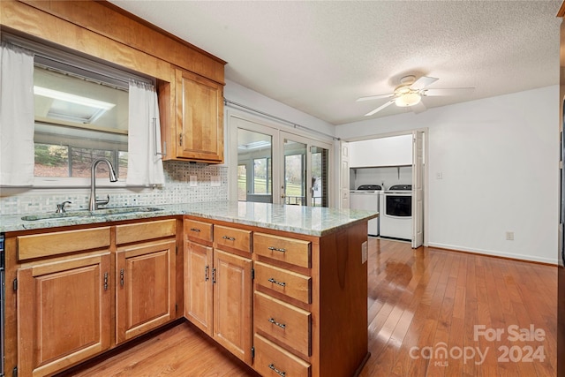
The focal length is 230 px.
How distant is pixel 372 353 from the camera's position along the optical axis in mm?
1576

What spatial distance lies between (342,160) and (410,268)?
2.69 metres

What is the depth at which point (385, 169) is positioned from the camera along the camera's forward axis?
17.7 ft

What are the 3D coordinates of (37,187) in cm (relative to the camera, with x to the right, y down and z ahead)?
(-171, -1, 164)

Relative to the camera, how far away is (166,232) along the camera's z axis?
1.77m

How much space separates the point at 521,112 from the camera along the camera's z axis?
3.38 meters

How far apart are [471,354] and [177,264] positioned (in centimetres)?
216

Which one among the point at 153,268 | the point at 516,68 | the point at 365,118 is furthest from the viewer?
the point at 365,118

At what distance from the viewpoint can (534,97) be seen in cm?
329

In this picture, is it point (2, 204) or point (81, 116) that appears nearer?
point (2, 204)

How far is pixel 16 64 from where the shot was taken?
4.94 feet

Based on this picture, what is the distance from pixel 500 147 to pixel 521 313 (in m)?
2.59

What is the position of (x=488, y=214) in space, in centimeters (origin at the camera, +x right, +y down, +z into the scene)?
(320, 40, 364)

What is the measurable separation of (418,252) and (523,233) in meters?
1.38

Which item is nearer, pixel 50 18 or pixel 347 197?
pixel 50 18

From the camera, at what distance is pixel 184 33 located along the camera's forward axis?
2016 mm

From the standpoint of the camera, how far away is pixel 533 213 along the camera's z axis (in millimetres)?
3328

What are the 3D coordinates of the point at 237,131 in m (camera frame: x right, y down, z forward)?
(-0.59, -0.75, 3.11)

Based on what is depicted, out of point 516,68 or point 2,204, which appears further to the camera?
point 516,68

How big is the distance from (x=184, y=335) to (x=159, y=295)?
37 centimetres

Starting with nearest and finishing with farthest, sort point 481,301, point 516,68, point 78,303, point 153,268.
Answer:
point 78,303 < point 153,268 < point 481,301 < point 516,68

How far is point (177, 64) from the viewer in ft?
6.89

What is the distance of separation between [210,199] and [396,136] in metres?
3.76
